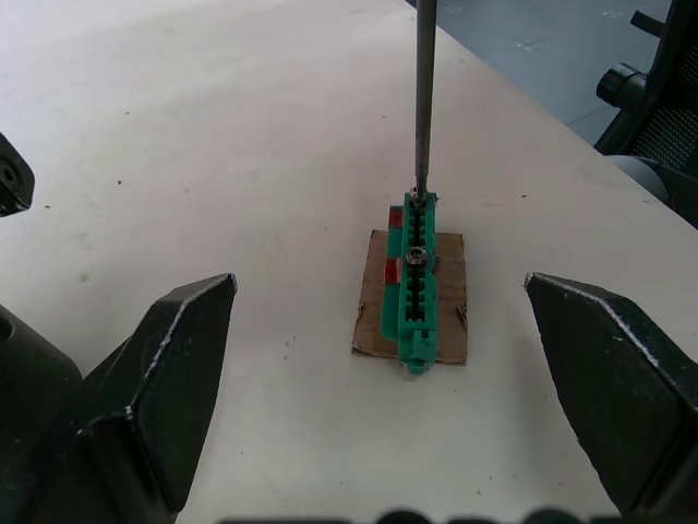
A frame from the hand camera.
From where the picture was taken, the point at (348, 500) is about 3.4 inches away.
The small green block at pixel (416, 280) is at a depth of 4.1 inches.
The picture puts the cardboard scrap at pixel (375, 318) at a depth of 4.3 inches.
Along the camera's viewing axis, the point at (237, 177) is 6.1 inches out.
